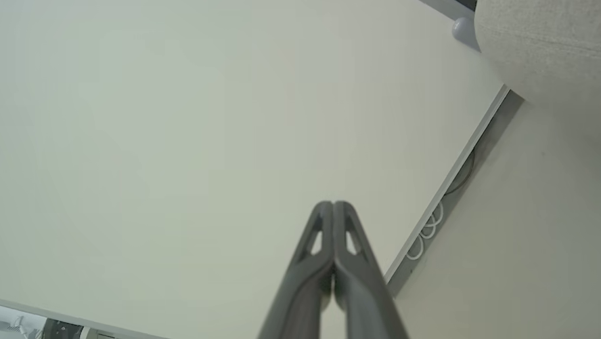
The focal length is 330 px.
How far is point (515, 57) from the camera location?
301 mm

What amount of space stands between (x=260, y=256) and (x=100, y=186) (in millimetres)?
365

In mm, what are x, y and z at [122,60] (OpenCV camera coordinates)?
(-312, -190, 622)

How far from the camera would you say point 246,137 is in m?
0.68

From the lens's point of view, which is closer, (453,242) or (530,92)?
(530,92)

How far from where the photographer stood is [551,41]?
0.24 m

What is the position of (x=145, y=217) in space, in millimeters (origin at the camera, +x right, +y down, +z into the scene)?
(-334, 105, 740)

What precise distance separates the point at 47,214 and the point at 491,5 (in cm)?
87.2

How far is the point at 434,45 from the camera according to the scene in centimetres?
62.6

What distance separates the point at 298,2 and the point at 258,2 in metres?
0.07

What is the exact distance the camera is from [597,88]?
20.9cm

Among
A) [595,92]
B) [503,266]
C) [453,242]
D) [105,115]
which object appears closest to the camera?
[595,92]

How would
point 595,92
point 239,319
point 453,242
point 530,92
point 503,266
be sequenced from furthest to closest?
point 239,319
point 453,242
point 503,266
point 530,92
point 595,92

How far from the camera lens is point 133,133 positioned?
671mm

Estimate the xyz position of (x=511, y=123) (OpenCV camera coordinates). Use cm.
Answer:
(47.3, -10.5, 70.3)

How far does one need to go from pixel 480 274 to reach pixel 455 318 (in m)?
0.11

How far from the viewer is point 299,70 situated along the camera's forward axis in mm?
634

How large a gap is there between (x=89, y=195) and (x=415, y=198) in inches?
27.62

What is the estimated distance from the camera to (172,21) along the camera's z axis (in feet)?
1.97

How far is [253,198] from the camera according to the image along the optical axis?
2.398 feet

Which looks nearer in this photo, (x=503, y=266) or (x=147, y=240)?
(x=503, y=266)

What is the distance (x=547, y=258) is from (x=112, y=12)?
0.84 m

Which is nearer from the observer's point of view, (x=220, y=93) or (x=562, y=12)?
(x=562, y=12)
